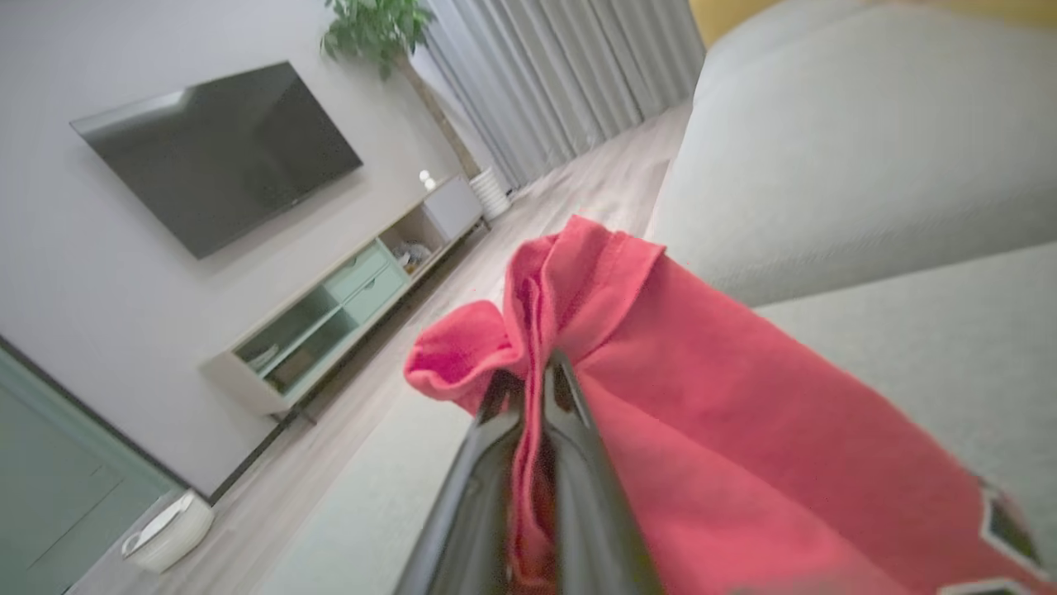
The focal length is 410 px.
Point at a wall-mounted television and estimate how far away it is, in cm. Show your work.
Location: (218, 149)
Edge pixels: (184, 89), (264, 222)
Span in pixels = √((264 − 184)² + (222 − 89)²) = 155 px
True span ≈ 73.6 cm
Depth = focal length × true span ÷ span in pixels = 410 × 73.6 ÷ 155 = 194.7 cm
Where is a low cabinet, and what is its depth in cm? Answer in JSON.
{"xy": [346, 307], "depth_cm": 211.4}
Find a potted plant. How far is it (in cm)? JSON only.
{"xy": [376, 26], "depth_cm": 273.9}
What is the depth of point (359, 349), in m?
2.48
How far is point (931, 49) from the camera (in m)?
0.58
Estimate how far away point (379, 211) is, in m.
2.75
